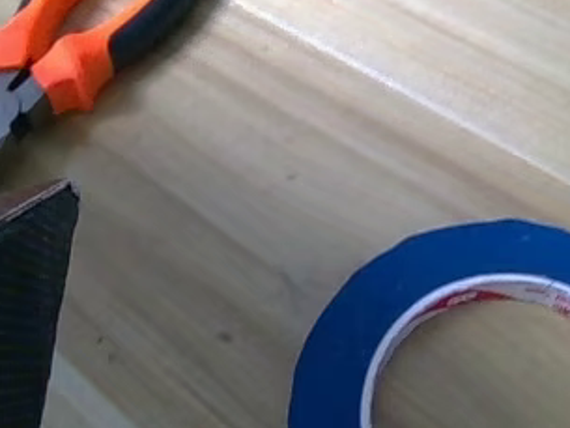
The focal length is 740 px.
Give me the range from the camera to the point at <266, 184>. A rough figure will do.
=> The point at <266, 184> has a depth from the camera of 0.23 meters.
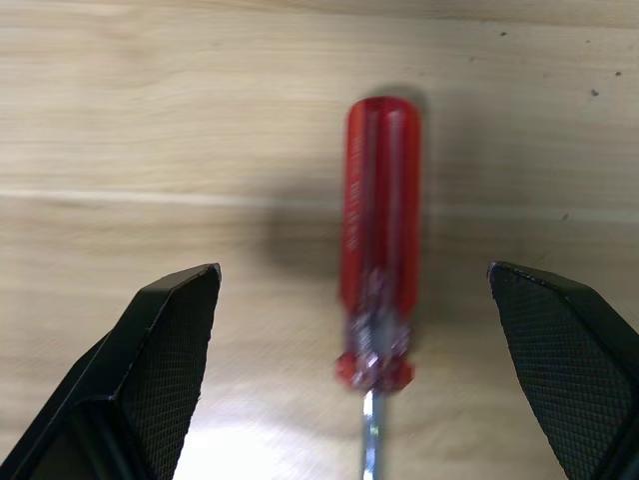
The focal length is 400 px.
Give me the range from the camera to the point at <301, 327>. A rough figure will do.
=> The point at <301, 327> has a depth from the camera of 0.13 meters.
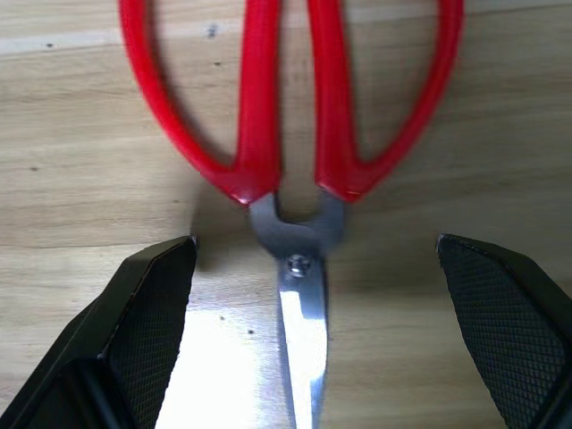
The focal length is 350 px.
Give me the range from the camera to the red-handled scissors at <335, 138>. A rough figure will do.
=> The red-handled scissors at <335, 138> has a depth from the camera of 0.10 meters.
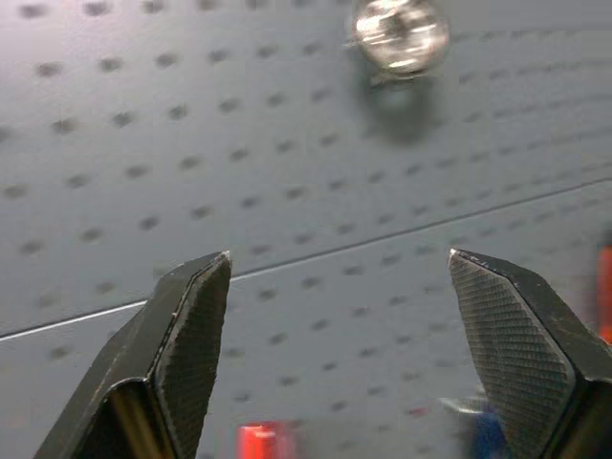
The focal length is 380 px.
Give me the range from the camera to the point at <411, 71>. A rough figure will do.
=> The point at <411, 71> has a depth from the camera of 0.23 meters.
